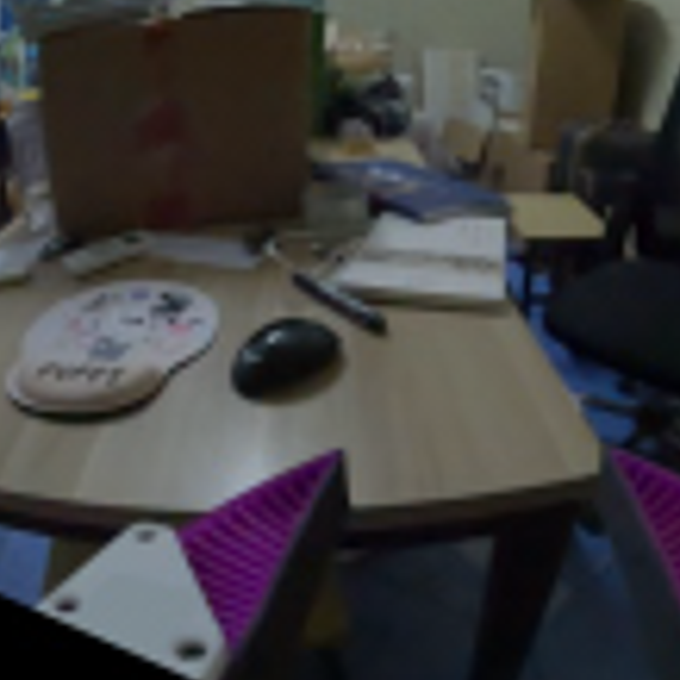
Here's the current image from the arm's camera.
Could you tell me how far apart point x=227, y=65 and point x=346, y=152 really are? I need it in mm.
500
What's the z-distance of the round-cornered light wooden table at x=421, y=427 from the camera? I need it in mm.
410
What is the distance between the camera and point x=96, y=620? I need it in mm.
79
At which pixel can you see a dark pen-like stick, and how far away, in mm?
x=340, y=302, 562 mm
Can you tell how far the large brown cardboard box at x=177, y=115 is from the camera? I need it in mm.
708
